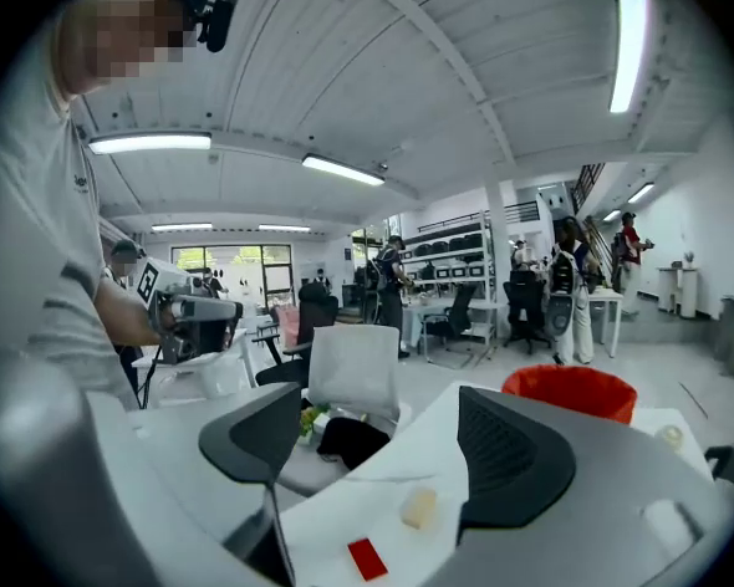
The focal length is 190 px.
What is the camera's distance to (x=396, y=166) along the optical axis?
8.469 ft

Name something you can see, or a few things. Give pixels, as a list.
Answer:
- red block (366, 559)

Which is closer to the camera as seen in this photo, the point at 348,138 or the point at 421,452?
the point at 421,452

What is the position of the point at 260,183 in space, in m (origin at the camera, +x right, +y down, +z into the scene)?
(-1.744, -1.786, 2.587)

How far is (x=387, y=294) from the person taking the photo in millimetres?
2289

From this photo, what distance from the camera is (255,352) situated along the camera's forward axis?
3.251 m

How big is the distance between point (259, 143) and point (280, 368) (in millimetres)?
2366

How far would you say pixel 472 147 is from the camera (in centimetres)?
198.9

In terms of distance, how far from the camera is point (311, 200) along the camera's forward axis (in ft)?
11.666

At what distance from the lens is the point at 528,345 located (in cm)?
210.0

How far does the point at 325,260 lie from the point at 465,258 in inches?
153.03

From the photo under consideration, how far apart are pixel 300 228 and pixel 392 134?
2.984m

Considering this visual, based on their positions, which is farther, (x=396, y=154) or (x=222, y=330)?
(x=396, y=154)

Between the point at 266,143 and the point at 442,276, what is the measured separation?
3140mm

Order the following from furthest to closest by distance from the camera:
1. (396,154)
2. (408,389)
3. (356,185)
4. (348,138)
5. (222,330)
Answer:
(356,185)
(396,154)
(348,138)
(408,389)
(222,330)

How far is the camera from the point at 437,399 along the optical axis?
0.468 meters

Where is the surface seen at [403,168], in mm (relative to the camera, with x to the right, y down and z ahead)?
(572, -2016, 2655)

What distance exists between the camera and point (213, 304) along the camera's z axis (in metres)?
0.214
